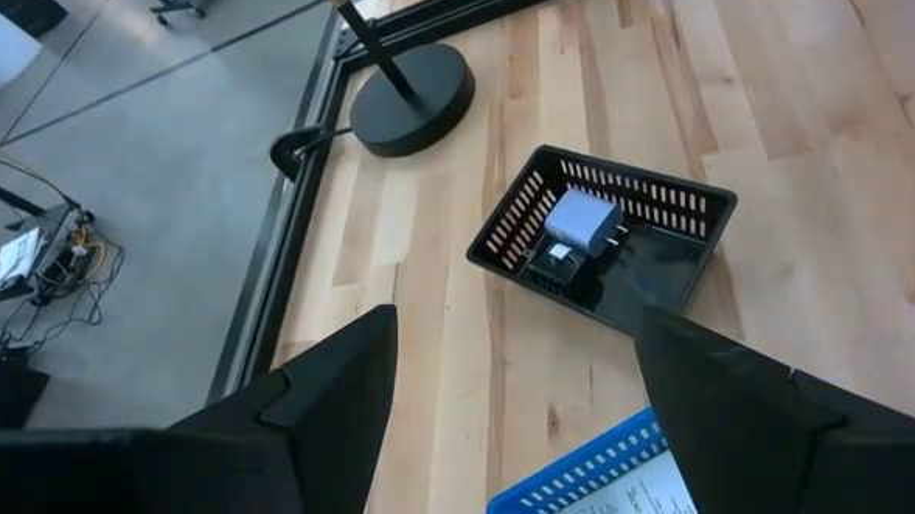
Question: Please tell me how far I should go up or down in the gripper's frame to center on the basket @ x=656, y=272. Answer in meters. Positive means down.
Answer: 0.090

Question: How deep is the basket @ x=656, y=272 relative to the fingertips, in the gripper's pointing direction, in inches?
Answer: 9.2

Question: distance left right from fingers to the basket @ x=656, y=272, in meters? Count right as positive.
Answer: 0.120

